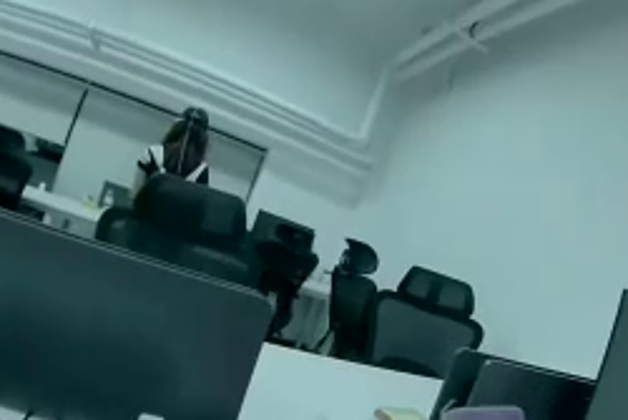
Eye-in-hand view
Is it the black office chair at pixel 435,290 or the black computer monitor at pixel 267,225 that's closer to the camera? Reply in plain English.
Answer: Checking the black office chair at pixel 435,290 against the black computer monitor at pixel 267,225, the one with less depth is the black office chair.
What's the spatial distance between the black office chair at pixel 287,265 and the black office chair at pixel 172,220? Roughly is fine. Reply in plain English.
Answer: The real-world distance between the black office chair at pixel 287,265 and the black office chair at pixel 172,220 is approximately 167 cm.
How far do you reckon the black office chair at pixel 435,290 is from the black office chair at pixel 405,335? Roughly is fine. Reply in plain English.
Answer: The vector from the black office chair at pixel 435,290 to the black office chair at pixel 405,335 has a length of 25 cm.
